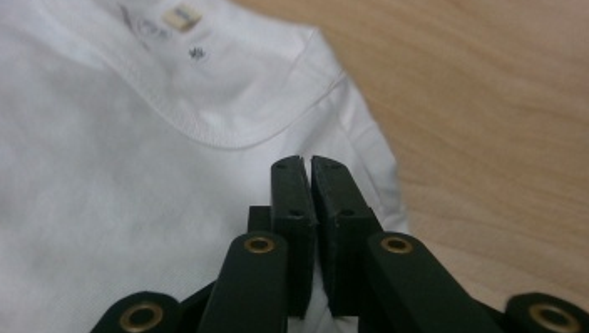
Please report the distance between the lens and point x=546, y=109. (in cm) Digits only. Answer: 14.5
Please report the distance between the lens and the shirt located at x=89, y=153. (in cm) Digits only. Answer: 11.6
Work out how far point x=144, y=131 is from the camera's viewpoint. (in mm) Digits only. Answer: 123
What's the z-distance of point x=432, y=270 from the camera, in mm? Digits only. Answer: 66
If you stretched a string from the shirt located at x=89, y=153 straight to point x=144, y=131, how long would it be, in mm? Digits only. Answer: 19
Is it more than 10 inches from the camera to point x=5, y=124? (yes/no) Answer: no
